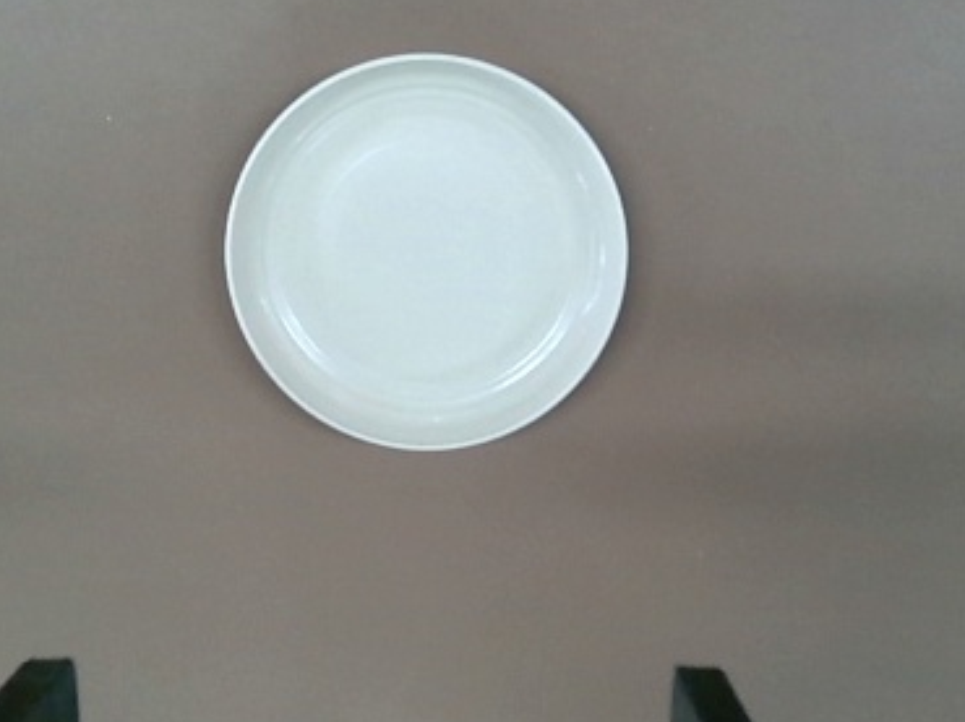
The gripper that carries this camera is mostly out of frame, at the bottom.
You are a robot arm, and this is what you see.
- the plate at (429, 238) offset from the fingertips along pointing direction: 36.2 cm
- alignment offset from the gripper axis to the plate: right by 0.4 cm; up by 6.1 cm
